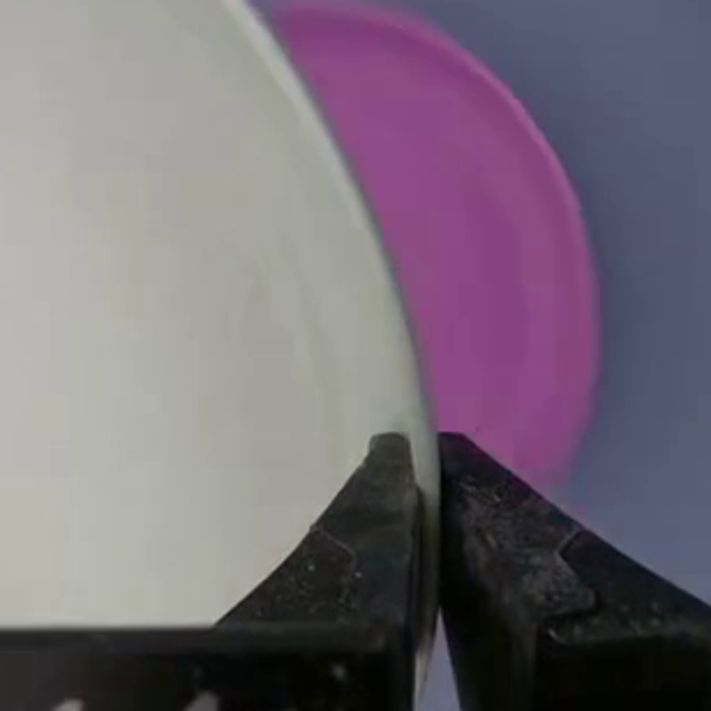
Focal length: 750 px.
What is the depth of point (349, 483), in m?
0.085
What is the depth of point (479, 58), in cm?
24.5
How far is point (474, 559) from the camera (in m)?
0.075
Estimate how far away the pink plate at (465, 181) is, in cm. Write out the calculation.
Real size ≈ 16.4 cm
Edges: (384, 8), (569, 463)
Size in the image = √((569 - 384)² + (463 - 8)²) = 491 px
Depth = focal length × real size / size in the image = 750 × 16.4 / 491 = 25.1 cm
